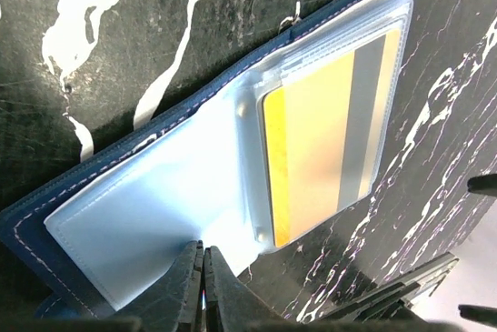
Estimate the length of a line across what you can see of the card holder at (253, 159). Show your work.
Real size ≈ 13.7 cm
Edges: (53, 287), (398, 66)
Apparent size = √((398 - 53)² + (287 - 66)²) = 410 px
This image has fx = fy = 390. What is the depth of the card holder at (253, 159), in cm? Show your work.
Depth = focal length × real size / apparent size = 390 × 13.7 / 410 = 13.0 cm
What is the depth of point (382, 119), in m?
0.157
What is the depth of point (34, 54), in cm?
8.1
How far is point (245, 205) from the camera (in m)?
0.153
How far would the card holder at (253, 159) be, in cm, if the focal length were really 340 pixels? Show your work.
Depth = focal length × real size / apparent size = 340 × 13.7 / 410 = 11.4 cm
